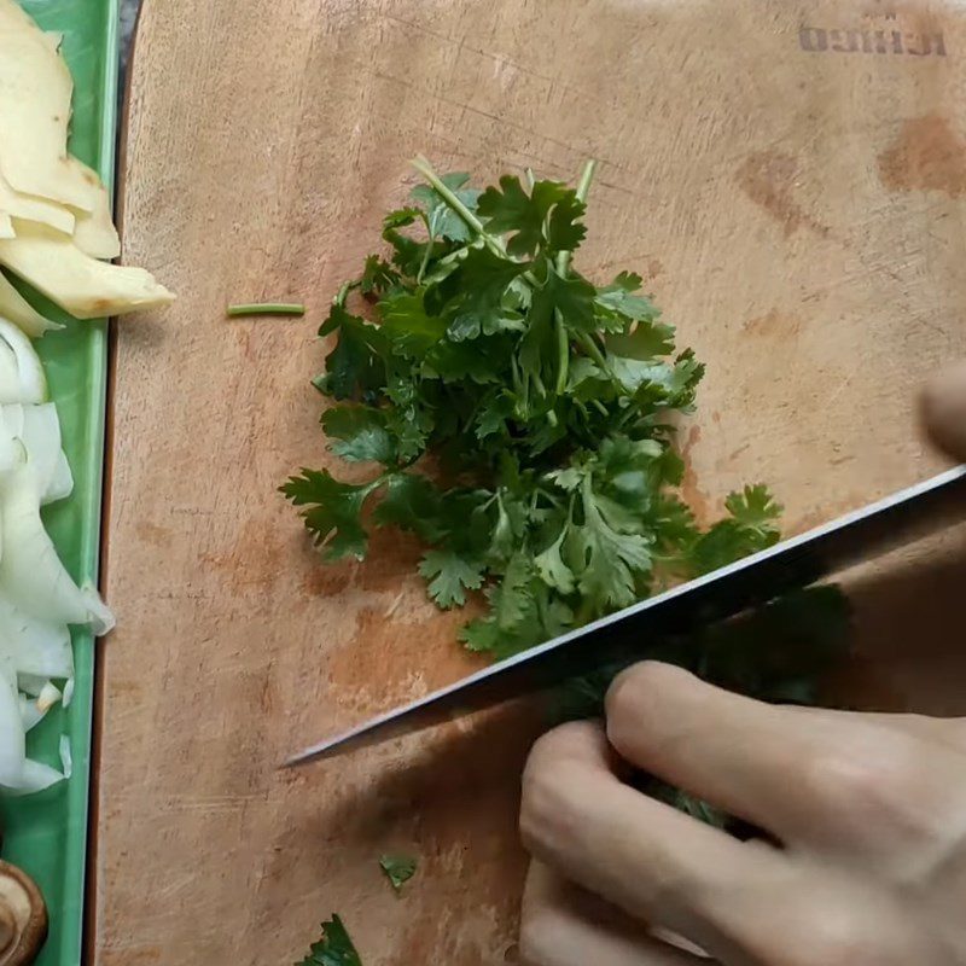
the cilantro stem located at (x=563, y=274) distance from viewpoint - 33.0 centimetres
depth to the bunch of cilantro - 33.5 centimetres
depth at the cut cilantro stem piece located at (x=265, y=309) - 35.8 centimetres
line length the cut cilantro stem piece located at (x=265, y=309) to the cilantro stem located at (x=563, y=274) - 6.8 centimetres
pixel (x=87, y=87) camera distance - 37.1 centimetres
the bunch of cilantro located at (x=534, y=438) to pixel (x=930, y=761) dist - 10.6 centimetres
